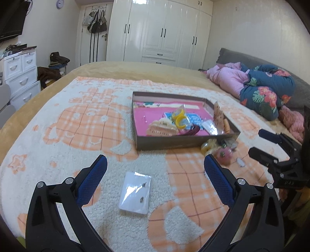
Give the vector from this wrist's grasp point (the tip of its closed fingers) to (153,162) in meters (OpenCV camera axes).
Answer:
(-0.002, 0.036, 0.083)

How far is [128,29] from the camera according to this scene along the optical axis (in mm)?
1896

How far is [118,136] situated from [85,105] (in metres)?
0.187

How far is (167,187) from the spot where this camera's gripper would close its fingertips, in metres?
0.080

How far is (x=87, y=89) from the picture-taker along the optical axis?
0.449 metres

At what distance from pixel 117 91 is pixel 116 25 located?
243.0cm

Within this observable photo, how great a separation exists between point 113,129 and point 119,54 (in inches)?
99.87

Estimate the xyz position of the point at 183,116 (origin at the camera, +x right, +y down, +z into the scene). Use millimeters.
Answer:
(78, -21, 318)

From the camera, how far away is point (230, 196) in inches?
2.20

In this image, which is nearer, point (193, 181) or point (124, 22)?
point (193, 181)

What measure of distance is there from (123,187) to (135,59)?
2684 millimetres

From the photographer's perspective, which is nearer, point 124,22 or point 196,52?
point 124,22

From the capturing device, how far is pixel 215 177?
3.27 inches

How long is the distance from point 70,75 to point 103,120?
679 millimetres

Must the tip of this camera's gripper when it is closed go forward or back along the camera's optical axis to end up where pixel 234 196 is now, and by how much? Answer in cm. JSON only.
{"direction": "back", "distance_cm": 7.6}

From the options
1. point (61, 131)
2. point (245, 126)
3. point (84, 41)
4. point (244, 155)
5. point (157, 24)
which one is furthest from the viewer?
point (84, 41)

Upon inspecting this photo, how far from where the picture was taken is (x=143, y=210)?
5.00 inches

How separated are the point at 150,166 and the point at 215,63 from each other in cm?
283.9

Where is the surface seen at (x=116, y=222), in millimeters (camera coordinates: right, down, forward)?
(-51, 130, 111)

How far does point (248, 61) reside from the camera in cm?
121.6

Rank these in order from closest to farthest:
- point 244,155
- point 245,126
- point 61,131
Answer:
point 61,131
point 244,155
point 245,126

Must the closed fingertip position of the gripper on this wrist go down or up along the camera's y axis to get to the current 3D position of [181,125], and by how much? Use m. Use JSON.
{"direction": "up", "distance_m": 0.029}

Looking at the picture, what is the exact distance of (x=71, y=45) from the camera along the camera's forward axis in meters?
1.913

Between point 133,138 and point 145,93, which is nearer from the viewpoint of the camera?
point 133,138

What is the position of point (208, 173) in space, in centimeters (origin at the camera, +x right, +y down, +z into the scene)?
(5.0, 4.6, 9.5)

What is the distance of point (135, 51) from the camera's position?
7.378ft

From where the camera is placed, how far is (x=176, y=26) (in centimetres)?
201.2
